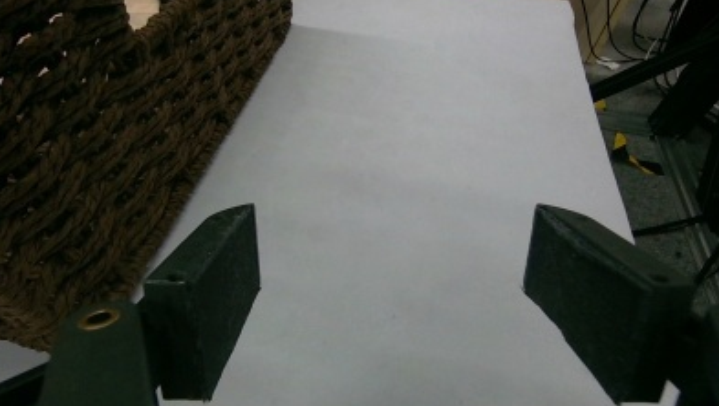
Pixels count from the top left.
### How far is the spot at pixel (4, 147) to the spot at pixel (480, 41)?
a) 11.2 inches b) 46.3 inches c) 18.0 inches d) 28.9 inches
a

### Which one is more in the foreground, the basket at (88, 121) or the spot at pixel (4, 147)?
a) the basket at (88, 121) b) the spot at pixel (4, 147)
b

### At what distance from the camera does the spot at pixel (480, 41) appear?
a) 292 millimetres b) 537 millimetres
a

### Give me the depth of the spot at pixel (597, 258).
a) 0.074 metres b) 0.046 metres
a

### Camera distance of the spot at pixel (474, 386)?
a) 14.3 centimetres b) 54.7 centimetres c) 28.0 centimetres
a

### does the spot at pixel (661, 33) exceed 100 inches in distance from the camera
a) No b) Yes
a

